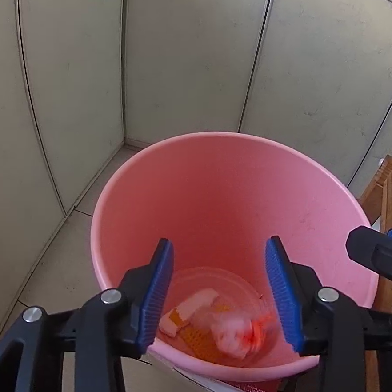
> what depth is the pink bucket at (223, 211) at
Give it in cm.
From where the picture was taken, the pink bucket at (223, 211) is about 32.6cm away.
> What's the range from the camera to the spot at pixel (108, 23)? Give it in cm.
The distance between the lens and the spot at pixel (108, 23) is 57.3cm.
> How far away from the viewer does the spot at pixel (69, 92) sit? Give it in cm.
Seen from the camera, the spot at pixel (69, 92) lies at a depth of 54.3cm.
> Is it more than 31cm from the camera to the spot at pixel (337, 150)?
yes
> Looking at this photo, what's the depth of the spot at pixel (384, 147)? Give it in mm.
In camera coordinates, the spot at pixel (384, 147) has a depth of 664mm.
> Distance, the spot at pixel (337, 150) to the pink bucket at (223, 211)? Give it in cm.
Measured point to point, the spot at pixel (337, 150) and the pink bucket at (223, 211) are 57.6cm apart.
